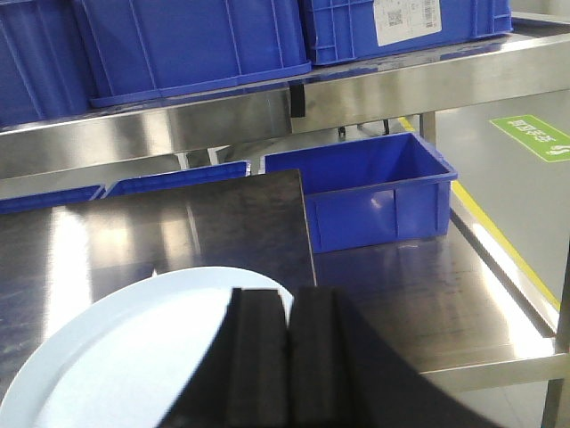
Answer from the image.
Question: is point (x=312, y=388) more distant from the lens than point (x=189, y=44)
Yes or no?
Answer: No

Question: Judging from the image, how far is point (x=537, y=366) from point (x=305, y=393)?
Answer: About 822 mm

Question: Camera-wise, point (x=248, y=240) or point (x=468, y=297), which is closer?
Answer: Point (x=248, y=240)

